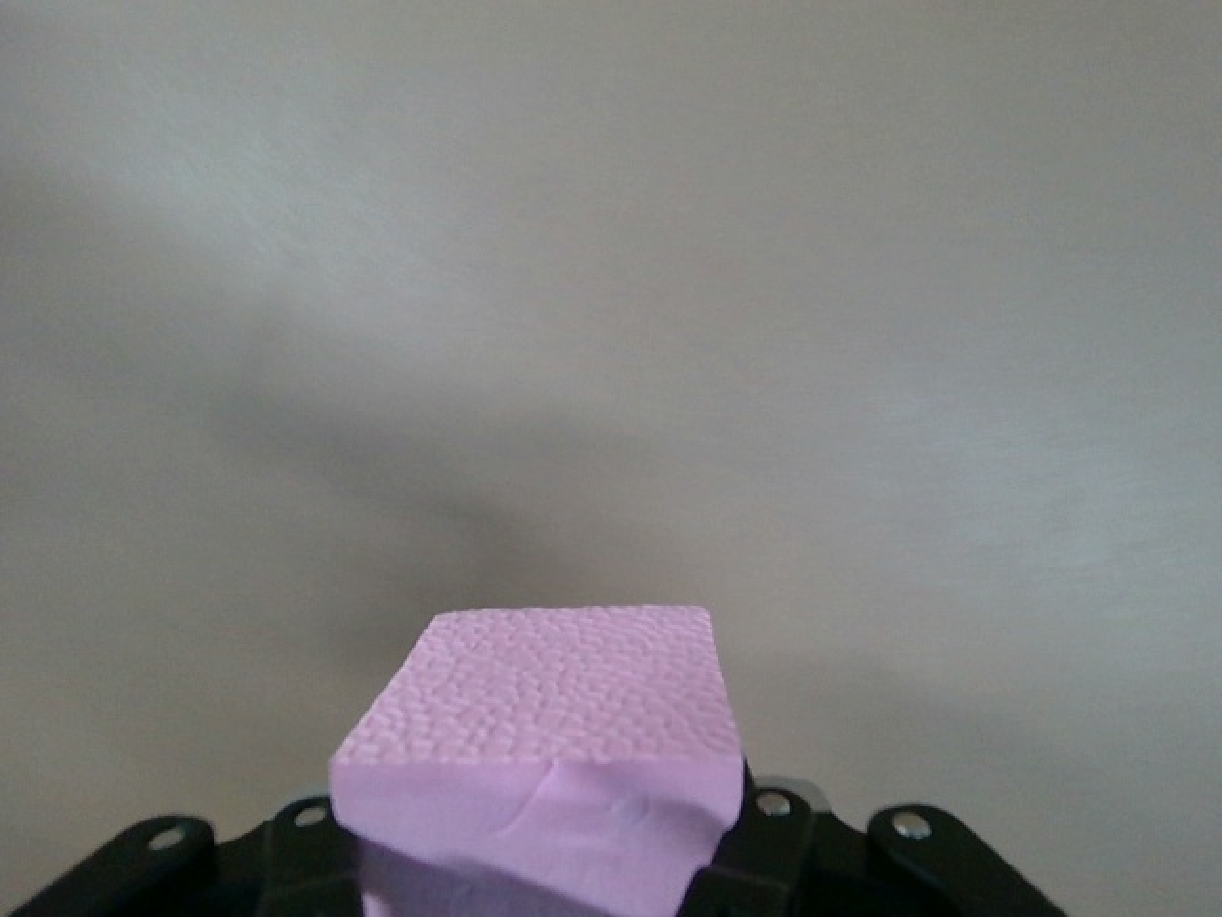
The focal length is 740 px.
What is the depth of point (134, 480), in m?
0.31
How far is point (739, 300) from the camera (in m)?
0.28
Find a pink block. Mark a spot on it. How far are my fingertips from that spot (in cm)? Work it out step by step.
Where the fingertips would meet: at (566, 730), depth ≈ 16.4 cm
Pink block: at (545, 749), depth ≈ 10.1 cm
Forward = object depth − fingertip depth = 10.1 − 16.4 = -6.3 cm
Right of the fingertips ≈ 0.1 cm
Down from the fingertips ≈ -2.0 cm
Straight-line distance = √(forward² + right² + down²) = √((-6.3)² + 0.1² + (-2.0)²) = 6.6 cm
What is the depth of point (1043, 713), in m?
0.26
